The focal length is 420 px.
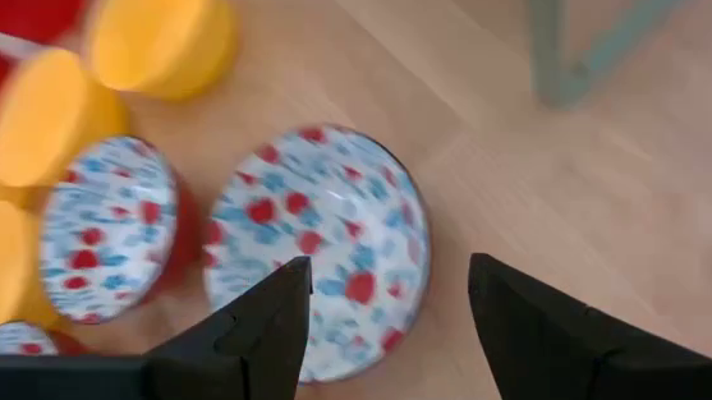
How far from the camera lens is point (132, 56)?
32.2 cm

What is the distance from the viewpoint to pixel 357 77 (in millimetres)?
273

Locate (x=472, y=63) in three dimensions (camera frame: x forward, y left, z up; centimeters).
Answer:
(24.0, -6.7, 7.8)

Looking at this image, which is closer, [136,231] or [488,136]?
[488,136]

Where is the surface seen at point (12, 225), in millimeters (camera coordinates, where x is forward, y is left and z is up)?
(316, 270, -20)

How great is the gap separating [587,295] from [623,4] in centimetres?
14.7

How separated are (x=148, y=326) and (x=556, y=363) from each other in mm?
305

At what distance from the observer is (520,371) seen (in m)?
0.081

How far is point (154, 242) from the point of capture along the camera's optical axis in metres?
0.297

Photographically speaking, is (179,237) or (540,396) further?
(179,237)

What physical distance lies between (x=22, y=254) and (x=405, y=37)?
0.319 meters

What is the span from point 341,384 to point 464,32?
0.702 ft

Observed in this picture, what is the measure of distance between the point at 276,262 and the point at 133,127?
0.210m

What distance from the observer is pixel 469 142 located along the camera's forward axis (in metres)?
0.230

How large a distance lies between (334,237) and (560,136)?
131mm

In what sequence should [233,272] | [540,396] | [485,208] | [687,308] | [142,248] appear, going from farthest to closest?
1. [142,248]
2. [233,272]
3. [485,208]
4. [687,308]
5. [540,396]

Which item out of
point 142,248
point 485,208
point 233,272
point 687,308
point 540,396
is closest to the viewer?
point 540,396

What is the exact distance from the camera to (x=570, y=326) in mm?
68

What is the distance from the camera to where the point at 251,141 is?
299mm

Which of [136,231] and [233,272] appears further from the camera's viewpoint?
[136,231]

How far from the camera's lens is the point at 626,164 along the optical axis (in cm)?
19.4

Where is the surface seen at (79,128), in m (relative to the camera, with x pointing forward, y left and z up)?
(0.311, 0.211, 0.055)

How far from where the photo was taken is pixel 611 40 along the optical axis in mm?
210
